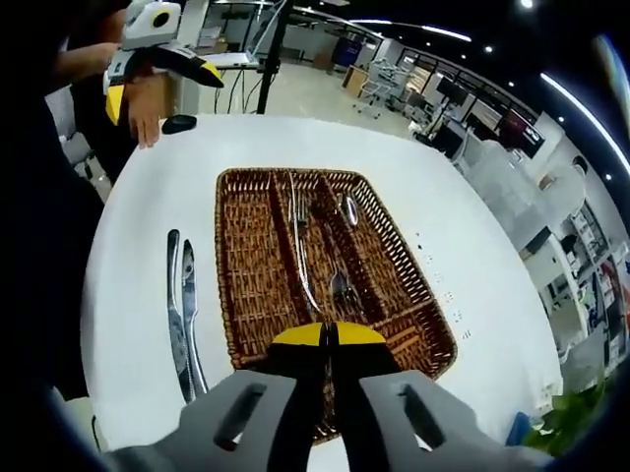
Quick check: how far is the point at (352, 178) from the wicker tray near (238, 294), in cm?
27.7 centimeters
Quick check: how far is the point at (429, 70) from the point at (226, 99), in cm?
517.0 centimeters
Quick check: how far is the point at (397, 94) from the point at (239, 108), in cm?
368.7 centimeters
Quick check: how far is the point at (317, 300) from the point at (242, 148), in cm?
35.3 centimeters
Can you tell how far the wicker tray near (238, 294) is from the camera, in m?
0.222 meters
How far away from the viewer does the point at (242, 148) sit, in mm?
407 millimeters
